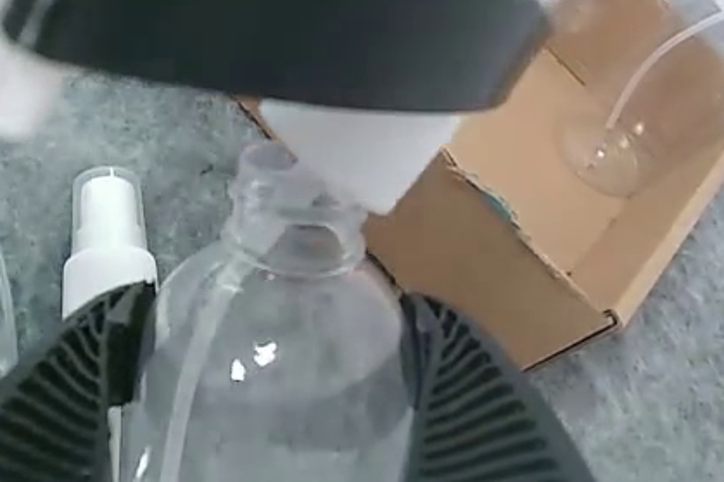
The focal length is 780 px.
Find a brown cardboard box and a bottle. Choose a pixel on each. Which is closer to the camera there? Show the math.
Brown cardboard box: pixel (498, 234), depth ~ 20.5 cm
Bottle: pixel (268, 420), depth ~ 11.0 cm
Compare the depths: 11.0 < 20.5
Closer: bottle
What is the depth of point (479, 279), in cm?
21.9
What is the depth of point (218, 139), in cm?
25.1
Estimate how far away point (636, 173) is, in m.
0.313
